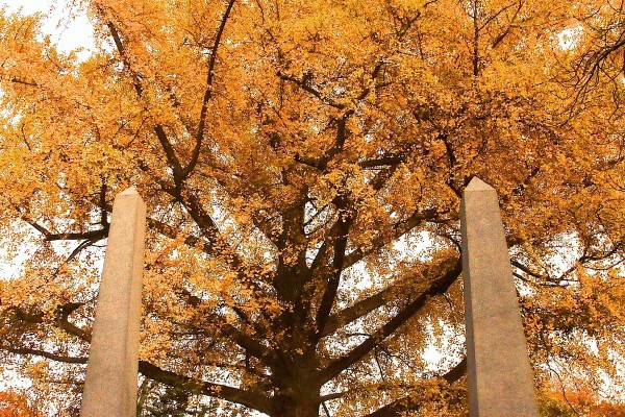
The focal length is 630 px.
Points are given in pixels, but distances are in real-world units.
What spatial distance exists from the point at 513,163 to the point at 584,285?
7.40ft

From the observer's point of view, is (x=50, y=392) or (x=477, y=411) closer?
(x=477, y=411)

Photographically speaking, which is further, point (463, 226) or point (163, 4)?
point (163, 4)

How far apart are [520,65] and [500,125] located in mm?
916

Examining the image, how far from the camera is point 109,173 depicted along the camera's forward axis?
10.0 metres

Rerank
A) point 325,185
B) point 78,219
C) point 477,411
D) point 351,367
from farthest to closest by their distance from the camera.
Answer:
1. point 351,367
2. point 78,219
3. point 325,185
4. point 477,411

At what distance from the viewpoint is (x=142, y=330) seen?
9680mm

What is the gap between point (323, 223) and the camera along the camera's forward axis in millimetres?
13117

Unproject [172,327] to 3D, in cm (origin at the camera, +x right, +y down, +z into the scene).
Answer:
(-270, 230, 1215)

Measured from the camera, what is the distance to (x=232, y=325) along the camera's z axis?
39.6ft

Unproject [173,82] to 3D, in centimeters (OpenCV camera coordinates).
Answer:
(-242, -219, 1099)

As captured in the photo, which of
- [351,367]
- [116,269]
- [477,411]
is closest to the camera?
[477,411]

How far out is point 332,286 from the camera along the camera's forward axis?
39.4 ft

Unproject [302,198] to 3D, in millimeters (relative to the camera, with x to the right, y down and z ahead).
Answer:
(-188, -188, 11984)

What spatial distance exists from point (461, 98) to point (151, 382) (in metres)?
7.39

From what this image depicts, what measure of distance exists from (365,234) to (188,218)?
526 centimetres

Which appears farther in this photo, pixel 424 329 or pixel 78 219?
pixel 424 329

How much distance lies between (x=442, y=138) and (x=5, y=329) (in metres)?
8.44

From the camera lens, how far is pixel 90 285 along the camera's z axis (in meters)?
10.5

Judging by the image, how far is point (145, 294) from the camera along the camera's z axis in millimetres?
9195

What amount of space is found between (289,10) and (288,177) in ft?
9.89

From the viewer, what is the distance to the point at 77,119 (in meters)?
10.0

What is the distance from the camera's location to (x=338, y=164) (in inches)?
428
